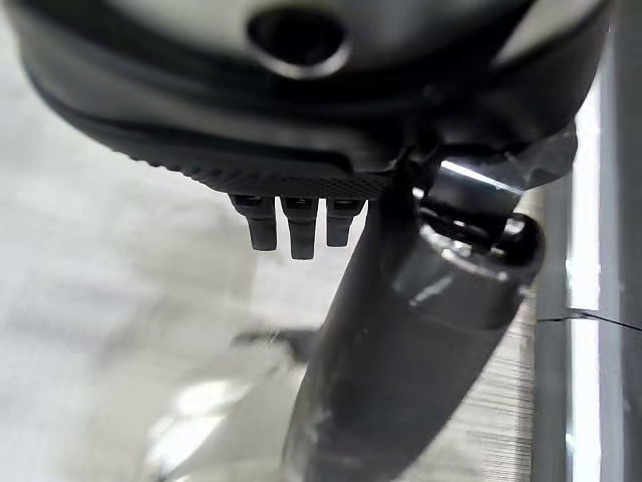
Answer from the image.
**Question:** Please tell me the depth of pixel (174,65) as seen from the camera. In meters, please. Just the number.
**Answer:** 0.050

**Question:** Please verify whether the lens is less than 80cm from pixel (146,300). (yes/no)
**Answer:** yes

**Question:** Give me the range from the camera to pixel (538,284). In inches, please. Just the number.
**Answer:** 26.0

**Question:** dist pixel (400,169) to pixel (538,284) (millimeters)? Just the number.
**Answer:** 738

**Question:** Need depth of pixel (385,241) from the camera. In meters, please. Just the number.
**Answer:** 0.065

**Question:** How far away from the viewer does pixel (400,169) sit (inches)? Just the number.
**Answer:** 2.5

